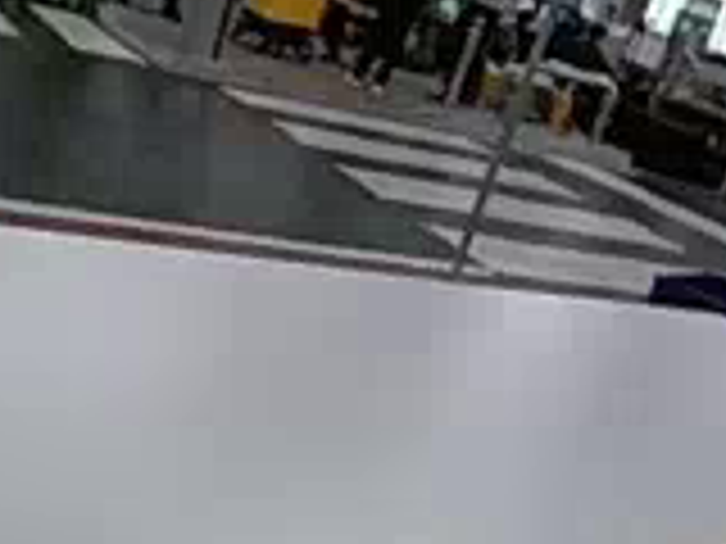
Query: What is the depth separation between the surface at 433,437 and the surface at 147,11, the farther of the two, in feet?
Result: Looks like 21.1 feet.
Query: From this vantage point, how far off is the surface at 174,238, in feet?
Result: It's about 11.3 feet away.
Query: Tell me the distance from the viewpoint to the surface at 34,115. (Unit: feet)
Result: Depth: 14.8 feet.
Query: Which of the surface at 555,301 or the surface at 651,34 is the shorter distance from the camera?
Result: The surface at 555,301, it seems.
